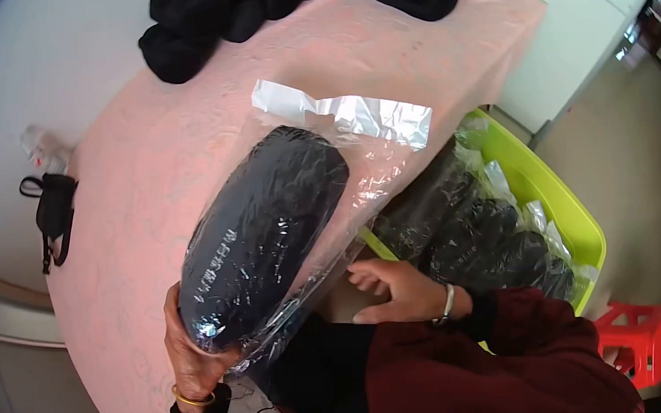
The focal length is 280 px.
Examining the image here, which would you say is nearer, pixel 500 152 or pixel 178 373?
pixel 178 373

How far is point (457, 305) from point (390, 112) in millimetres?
252

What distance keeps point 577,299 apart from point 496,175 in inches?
17.66

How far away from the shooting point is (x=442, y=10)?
1.593ft

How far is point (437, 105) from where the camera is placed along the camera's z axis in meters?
0.459

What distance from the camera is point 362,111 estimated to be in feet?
1.078

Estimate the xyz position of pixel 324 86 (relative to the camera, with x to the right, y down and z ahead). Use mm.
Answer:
(-15, -219, 475)

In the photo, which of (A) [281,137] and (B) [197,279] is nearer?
(B) [197,279]

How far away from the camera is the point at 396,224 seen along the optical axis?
65.7 cm

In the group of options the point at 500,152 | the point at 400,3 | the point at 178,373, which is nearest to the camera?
the point at 178,373

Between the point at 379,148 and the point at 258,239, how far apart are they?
0.606 feet

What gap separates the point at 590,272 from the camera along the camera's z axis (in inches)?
20.54

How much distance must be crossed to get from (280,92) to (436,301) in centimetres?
35.7

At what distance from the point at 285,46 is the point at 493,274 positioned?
742mm

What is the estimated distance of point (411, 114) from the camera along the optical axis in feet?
1.030

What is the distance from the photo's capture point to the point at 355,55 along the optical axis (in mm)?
492

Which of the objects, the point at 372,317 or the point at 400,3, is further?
the point at 400,3

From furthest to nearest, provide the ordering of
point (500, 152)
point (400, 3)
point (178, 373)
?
point (500, 152) → point (400, 3) → point (178, 373)

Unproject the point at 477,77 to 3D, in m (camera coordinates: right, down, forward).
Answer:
(0.293, -0.271, 0.463)

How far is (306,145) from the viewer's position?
29.8cm

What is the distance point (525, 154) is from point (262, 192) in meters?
0.812

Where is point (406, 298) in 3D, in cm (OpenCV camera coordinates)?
(9.0, 11.0, 30.8)

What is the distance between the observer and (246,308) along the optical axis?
265 mm
